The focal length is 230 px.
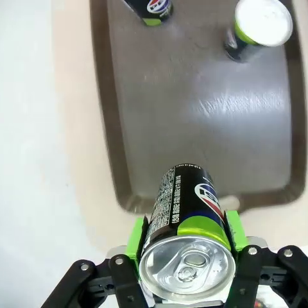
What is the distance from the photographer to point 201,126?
12.68 inches

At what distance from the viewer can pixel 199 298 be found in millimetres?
117

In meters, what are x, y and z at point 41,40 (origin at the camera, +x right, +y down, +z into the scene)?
(-0.201, -0.200, 0.344)

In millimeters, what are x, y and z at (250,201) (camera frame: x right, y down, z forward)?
(143, 71, 321)

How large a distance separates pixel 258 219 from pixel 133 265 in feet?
0.96

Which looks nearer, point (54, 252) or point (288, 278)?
point (288, 278)

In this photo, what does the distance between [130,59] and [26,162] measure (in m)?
0.28

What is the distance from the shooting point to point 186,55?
0.985 ft

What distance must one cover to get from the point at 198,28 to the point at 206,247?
0.935ft

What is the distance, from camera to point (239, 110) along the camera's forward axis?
30.5cm

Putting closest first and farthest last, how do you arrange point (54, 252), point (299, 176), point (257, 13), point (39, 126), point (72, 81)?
point (257, 13) → point (299, 176) → point (72, 81) → point (39, 126) → point (54, 252)

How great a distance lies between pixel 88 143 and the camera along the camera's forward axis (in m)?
0.37

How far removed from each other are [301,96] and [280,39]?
132 mm

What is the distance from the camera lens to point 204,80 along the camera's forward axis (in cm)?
30.4

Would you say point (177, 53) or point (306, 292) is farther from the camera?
point (177, 53)

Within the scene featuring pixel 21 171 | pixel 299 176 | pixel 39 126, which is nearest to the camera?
pixel 299 176

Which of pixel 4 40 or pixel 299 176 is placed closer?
pixel 299 176

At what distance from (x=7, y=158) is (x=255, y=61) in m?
0.49

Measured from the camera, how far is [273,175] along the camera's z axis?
31.7cm

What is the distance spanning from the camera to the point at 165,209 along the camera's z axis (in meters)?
0.14

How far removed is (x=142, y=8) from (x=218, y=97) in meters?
0.16

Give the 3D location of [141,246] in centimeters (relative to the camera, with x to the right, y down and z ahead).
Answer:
(-0.8, 5.5, 13.1)

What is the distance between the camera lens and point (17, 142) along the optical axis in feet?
1.34
